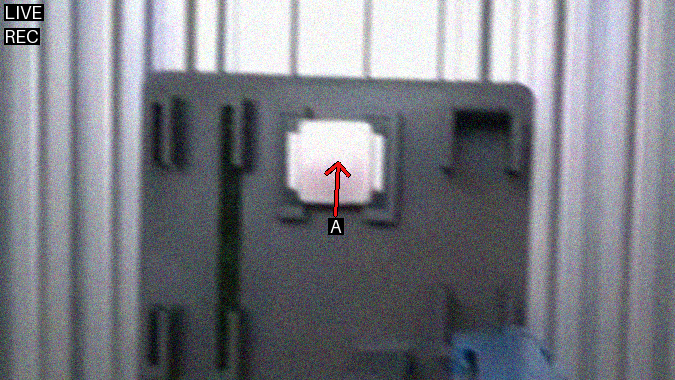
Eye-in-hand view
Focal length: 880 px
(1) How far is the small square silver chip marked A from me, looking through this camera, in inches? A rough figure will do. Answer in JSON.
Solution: {"estimate_in": 18}
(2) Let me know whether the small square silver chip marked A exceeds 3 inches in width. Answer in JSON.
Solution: {"estimate": false}
